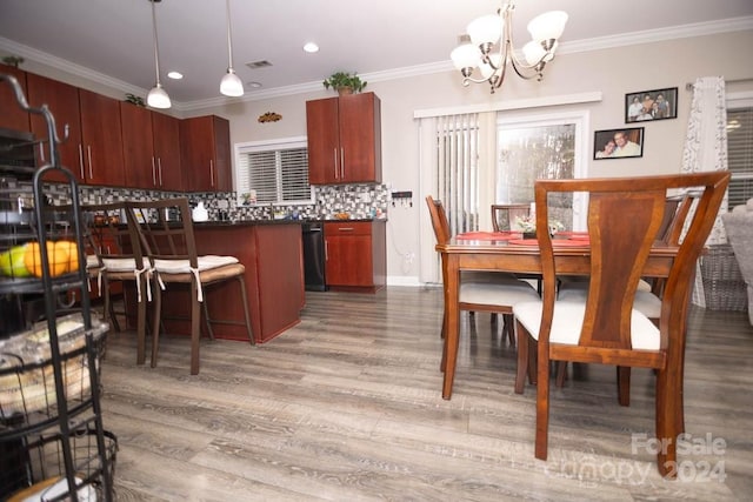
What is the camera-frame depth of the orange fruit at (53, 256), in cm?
73.9
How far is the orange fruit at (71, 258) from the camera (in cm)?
78.2
